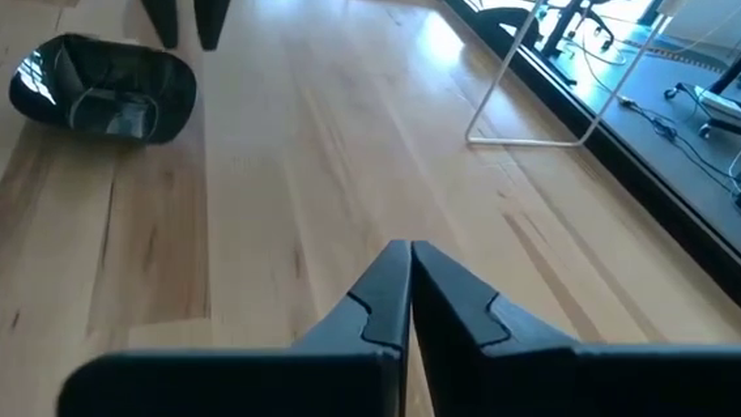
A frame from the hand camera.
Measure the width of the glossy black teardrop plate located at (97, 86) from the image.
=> 0.047m
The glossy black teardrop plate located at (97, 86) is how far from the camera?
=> 0.211m
